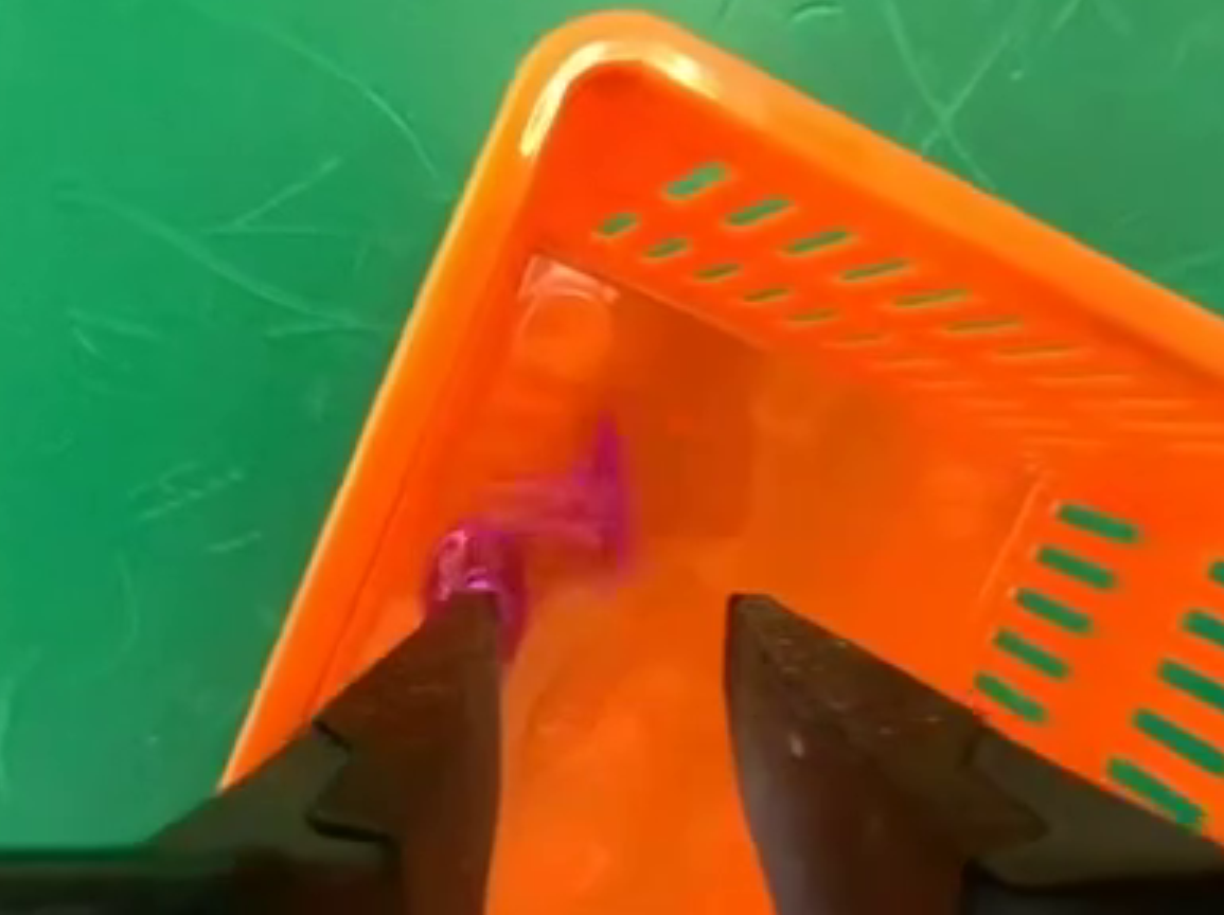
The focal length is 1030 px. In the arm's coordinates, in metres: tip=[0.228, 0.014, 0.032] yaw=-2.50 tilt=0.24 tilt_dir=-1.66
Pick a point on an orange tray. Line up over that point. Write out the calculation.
Orange tray: pixel (1152, 465)
Spot straight below the gripper: (555, 550)
Error right in the image ≈ 0.072 m
Error up in the image ≈ 0.014 m
Image right, in the arm's axes = (cos(yaw), sin(yaw)) = (cos(-2.50), sin(-2.50)) = (-0.801, -0.598)
Image up, in the arm's axes = (-sin(yaw), cos(yaw)) = (0.598, -0.801)
Move = error right · image right + error up · image up = 0.072 · (-0.801, -0.598) + 0.014 · (0.598, -0.801) = (-0.049, -0.054) m
New position = tip + move = (0.228, 0.014) + (-0.049, -0.054) = (0.179, -0.040) m
Length of the move = √((-0.049)² + (-0.054)²) = 0.073 m
Already lined up (within 0.02 m)? 0.073 ≥ 0.02, so no
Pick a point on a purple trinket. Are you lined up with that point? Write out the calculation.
Purple trinket: pixel (599, 509)
Spot straight below the gripper: (555, 550)
Error right in the image ≈ 0.006 m
Error up in the image ≈ 0.006 m
Image right, in the arm's axes = (cos(yaw), sin(yaw)) = (cos(-2.50), sin(-2.50)) = (-0.801, -0.598)
Image up, in the arm's axes = (-sin(yaw), cos(yaw)) = (0.598, -0.801)
Move = error right · image right + error up · image up = 0.006 · (-0.801, -0.598) + 0.006 · (0.598, -0.801) = (-0.001, -0.008) m
New position = tip + move = (0.228, 0.014) + (-0.001, -0.008) = (0.227, 0.006) m
Length of the move = √((-0.001)² + (-0.008)²) = 0.008 m
Lined up (within 0.02 m)? 0.008 < 0.02, so yes
